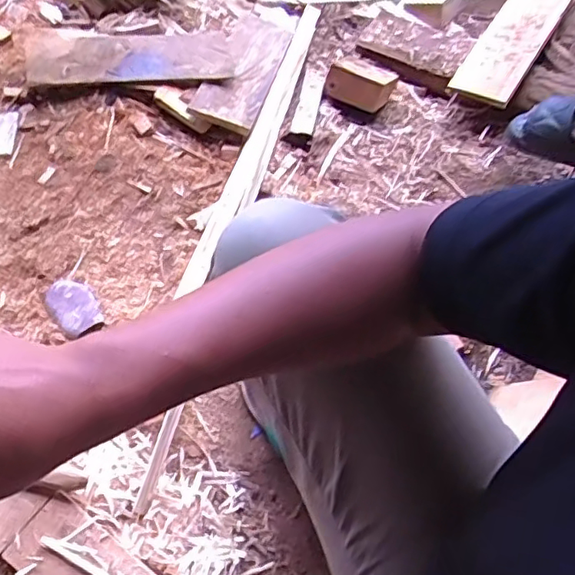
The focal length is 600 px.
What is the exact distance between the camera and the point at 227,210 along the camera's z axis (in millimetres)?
981

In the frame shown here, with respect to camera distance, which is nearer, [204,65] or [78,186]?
[78,186]

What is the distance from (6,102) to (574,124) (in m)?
0.948

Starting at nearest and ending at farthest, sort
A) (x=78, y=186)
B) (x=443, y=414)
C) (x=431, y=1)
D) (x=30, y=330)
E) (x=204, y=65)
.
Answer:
(x=443, y=414) → (x=30, y=330) → (x=78, y=186) → (x=204, y=65) → (x=431, y=1)

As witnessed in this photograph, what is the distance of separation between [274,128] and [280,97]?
8.5cm

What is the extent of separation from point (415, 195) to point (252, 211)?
2.104ft

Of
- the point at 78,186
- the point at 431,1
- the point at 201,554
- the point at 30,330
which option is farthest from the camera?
the point at 431,1

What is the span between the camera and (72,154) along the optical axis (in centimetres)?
102.7

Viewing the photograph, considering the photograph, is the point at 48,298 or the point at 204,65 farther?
the point at 204,65

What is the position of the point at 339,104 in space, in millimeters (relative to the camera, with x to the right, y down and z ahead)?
(97, -347, 1160)

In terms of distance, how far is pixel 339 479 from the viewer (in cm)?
48.7

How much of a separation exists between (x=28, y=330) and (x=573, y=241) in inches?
30.22

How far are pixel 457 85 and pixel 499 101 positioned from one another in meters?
0.081

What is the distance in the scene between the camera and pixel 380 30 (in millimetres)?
1244

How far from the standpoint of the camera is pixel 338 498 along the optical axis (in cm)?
49.3

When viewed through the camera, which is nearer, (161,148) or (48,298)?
(48,298)

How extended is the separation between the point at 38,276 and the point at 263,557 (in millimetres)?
532

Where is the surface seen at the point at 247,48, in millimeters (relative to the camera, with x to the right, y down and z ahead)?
(-79, -469, 1193)

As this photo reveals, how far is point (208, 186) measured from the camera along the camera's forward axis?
1007mm

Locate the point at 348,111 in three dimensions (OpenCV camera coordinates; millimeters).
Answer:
(115, -334, 1168)

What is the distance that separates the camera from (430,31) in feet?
3.958

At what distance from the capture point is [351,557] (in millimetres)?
510

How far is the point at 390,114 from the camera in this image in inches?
46.36
